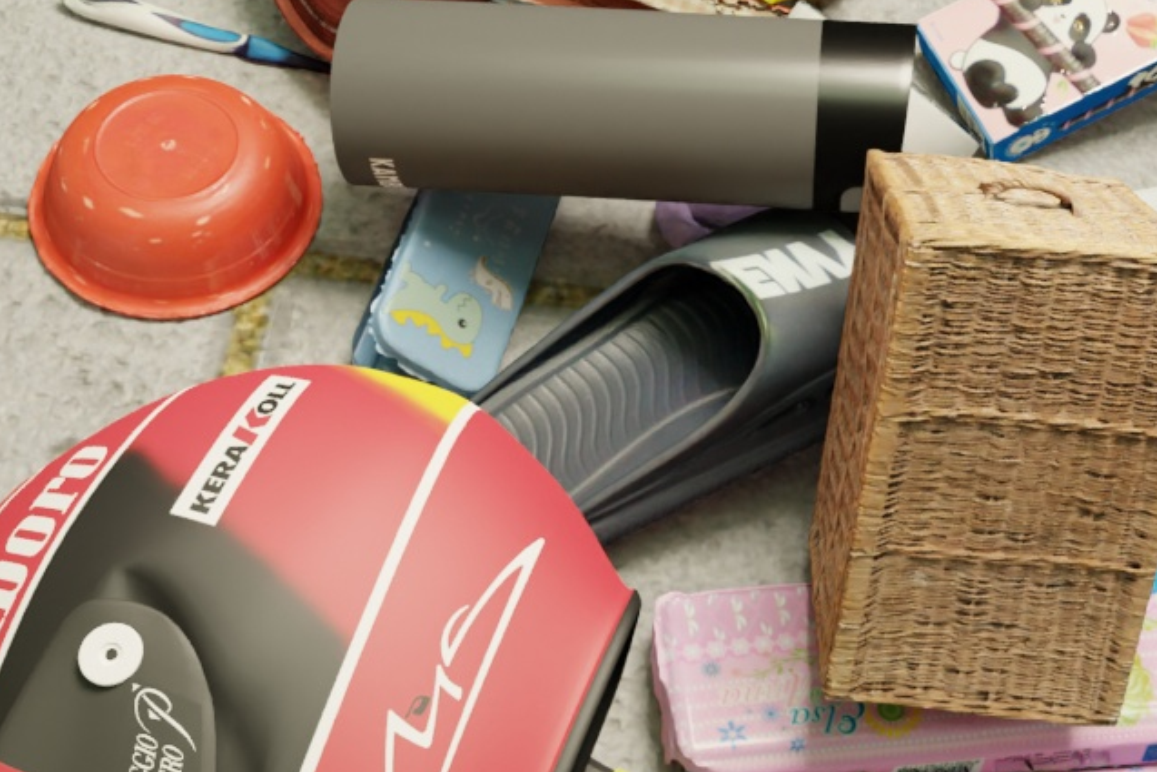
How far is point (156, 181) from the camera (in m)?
0.74
